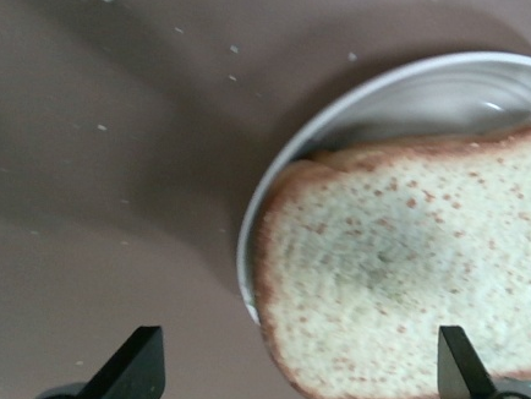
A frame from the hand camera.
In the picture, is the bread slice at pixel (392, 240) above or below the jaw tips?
above
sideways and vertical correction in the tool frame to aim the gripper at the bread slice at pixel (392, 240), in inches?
1.5 to the right and 0.8 up
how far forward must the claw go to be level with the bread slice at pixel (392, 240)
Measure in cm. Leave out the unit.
4.9
